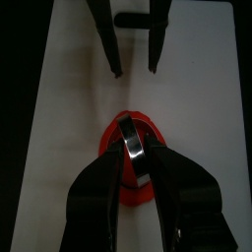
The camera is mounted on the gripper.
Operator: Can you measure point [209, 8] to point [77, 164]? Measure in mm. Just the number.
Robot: 283
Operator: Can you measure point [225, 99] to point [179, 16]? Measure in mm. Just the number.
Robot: 127
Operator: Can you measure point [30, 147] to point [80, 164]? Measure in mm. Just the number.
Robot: 74
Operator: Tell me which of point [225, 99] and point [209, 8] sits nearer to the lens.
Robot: point [225, 99]
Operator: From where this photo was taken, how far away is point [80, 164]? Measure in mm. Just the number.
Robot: 200
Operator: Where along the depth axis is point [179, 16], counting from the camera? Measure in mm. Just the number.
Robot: 256
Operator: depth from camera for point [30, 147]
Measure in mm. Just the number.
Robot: 210
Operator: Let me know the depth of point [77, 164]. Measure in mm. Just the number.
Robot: 201
